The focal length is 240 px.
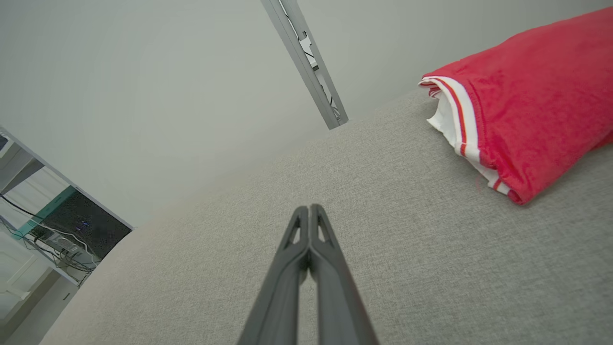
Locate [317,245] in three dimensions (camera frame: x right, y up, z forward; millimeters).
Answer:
(4, -25, 79)

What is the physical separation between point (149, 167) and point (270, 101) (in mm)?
465

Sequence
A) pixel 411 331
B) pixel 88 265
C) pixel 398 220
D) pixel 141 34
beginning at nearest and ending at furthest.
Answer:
pixel 411 331
pixel 398 220
pixel 141 34
pixel 88 265

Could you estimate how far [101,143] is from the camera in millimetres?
697

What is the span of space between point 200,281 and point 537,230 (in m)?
0.305

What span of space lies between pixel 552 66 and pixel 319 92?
0.509 metres

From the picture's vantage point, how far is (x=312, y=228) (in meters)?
0.087

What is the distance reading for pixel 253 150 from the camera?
2.416 ft

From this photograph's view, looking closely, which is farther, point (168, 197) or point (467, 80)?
point (168, 197)

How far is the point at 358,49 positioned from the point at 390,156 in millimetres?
415

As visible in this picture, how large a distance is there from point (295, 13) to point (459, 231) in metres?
0.558

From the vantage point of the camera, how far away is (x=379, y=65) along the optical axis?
583 mm

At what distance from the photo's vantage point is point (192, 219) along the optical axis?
0.417m

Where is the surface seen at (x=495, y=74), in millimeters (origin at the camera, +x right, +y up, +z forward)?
(160, 82, 193)

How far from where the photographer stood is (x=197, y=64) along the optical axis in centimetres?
58.5

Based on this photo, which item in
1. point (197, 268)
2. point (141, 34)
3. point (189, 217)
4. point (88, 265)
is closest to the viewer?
point (197, 268)

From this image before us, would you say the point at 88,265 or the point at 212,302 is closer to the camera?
the point at 212,302

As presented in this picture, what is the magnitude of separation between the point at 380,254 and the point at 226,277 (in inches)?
6.44

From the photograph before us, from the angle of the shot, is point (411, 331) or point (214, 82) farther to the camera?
point (214, 82)

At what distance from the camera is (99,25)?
518 mm

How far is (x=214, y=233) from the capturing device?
1.093ft

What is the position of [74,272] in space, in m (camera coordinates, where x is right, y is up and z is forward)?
(-1.205, -0.525, 1.174)

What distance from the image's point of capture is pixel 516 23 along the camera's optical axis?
0.501m
